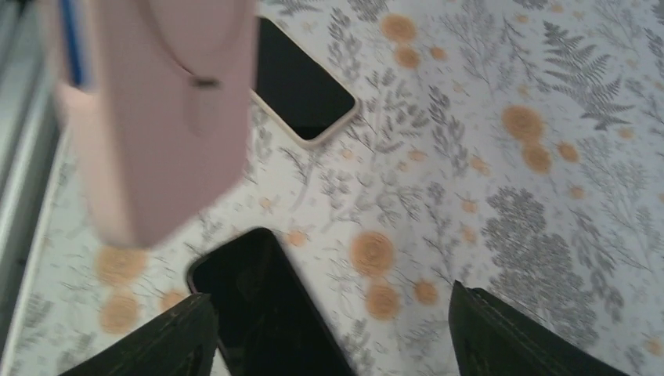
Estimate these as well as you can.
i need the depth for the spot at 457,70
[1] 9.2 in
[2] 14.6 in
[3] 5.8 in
2
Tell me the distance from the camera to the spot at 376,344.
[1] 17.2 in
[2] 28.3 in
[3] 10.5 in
3
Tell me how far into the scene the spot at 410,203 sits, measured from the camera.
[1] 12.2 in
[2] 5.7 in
1
